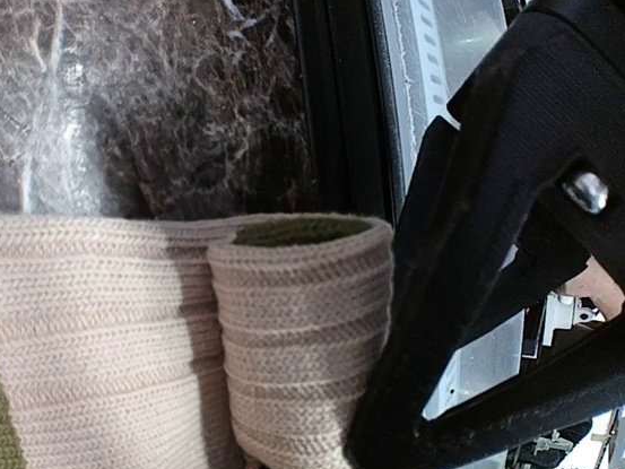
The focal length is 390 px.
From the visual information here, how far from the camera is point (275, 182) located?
0.320 ft

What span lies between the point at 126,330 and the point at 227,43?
67 mm

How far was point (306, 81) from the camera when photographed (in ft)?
0.35

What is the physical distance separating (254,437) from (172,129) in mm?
63

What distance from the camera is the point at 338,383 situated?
0.07 metres

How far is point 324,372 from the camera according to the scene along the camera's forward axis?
2.59 inches

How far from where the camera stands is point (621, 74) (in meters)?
0.04

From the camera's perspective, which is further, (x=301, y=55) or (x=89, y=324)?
(x=301, y=55)

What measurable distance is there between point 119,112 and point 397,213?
11.3 centimetres

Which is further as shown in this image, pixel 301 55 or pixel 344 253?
pixel 301 55

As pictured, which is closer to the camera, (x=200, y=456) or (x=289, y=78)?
(x=200, y=456)

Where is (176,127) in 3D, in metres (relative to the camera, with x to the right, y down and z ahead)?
(-0.027, -0.022, 0.074)

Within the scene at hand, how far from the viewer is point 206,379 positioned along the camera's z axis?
77 millimetres

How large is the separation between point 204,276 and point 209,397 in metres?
0.03

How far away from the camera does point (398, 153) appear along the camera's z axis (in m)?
0.15

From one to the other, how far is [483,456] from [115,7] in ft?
0.37

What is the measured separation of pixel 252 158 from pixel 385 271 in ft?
0.14

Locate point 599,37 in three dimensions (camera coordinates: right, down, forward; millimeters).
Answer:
(36, -25, 35)

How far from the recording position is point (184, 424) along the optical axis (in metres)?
0.07

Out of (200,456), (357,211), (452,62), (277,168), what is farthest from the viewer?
(452,62)

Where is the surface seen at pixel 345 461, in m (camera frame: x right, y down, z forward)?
(0.006, 0.044, 0.067)

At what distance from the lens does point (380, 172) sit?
141 millimetres

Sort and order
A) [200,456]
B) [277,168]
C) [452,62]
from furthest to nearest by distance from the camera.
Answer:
[452,62] > [277,168] > [200,456]
